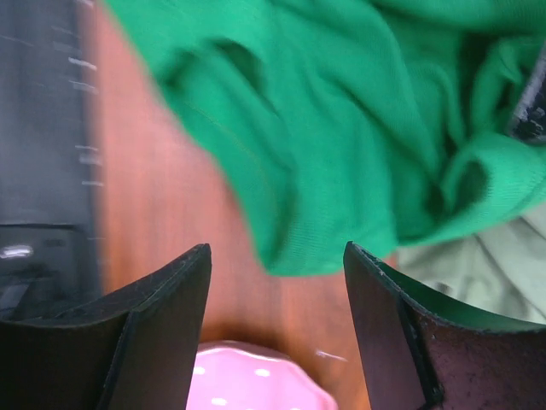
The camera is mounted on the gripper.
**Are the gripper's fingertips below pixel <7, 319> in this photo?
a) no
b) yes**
a

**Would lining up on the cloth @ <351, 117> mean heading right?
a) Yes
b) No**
a

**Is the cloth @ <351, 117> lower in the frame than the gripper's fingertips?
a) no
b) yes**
a

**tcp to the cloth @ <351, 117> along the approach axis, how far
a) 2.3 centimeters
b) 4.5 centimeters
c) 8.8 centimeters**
c

